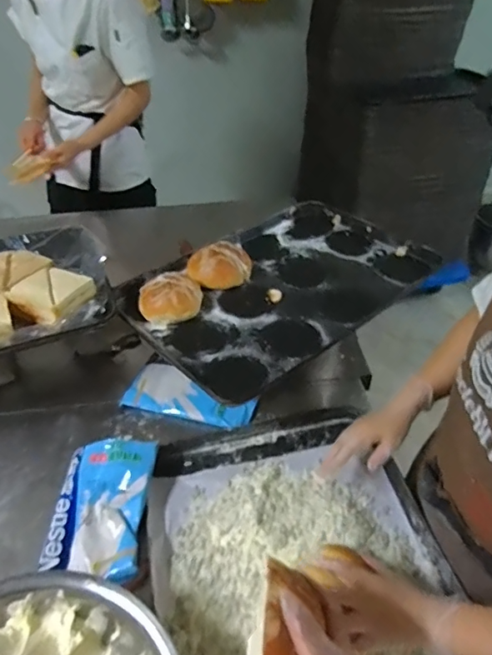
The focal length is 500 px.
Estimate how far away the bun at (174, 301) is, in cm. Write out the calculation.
Endpoints: (138, 298), (202, 298)
Actual span ≈ 12.2 cm
Span in pixels = 202 - 138 = 64 px
Distance from the camera = focal length × actual span / span in pixels = 500 × 12.2 / 64 = 95.3 cm
